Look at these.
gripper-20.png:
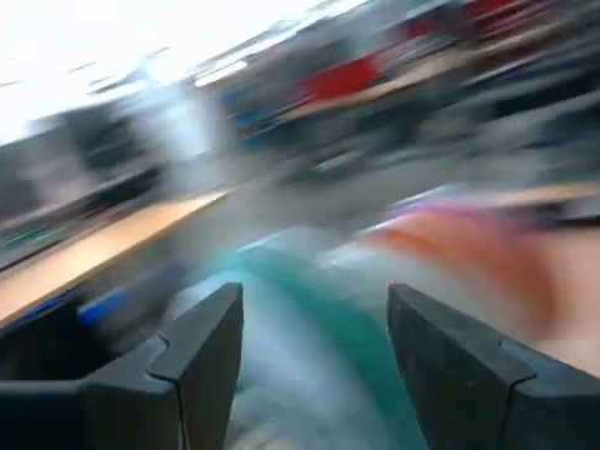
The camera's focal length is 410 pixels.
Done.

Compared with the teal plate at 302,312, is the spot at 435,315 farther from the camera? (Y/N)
N.
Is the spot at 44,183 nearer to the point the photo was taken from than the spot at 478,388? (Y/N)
N.
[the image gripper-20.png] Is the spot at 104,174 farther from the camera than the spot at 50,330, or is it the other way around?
spot at 104,174
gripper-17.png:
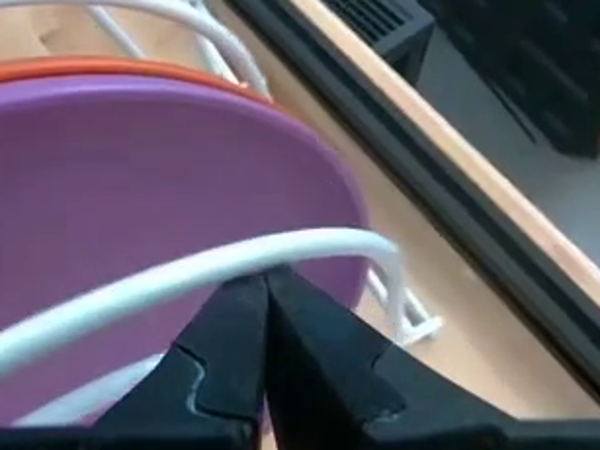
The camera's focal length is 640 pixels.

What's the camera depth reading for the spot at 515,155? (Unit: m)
1.28
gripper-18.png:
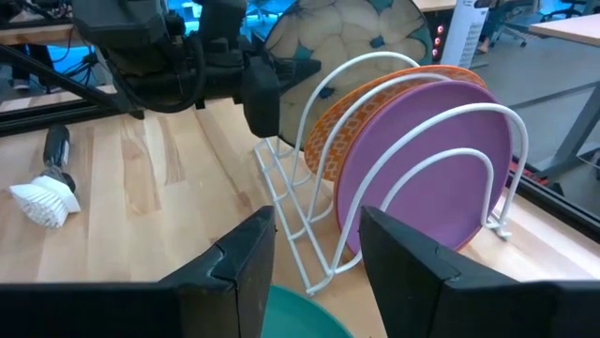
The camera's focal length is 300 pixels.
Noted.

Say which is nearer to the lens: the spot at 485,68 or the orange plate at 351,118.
orange plate at 351,118
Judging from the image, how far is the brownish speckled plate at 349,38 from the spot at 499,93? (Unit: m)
3.01
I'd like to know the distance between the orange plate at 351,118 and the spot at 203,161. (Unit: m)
0.30
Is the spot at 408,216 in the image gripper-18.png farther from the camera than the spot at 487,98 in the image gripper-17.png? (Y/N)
N.
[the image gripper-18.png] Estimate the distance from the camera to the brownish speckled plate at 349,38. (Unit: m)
0.34
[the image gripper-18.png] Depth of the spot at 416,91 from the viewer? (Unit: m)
0.25
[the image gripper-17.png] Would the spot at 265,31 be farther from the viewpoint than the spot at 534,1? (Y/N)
N.
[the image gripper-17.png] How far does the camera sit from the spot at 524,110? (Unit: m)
1.28
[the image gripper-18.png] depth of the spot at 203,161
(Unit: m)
0.49
